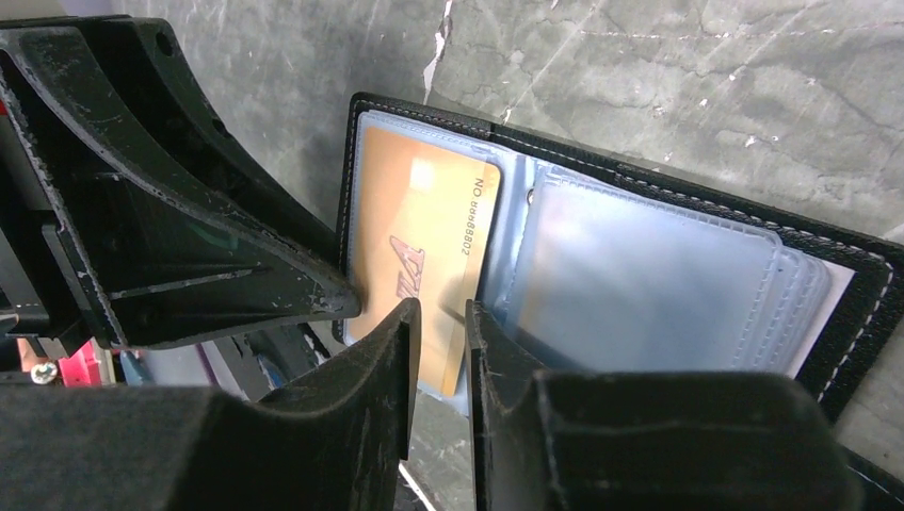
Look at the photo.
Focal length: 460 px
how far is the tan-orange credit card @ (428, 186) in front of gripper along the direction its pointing Approx. 0.031 m.
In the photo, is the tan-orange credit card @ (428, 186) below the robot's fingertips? No.
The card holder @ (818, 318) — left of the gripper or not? No.
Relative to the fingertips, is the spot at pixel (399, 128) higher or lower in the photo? Higher.
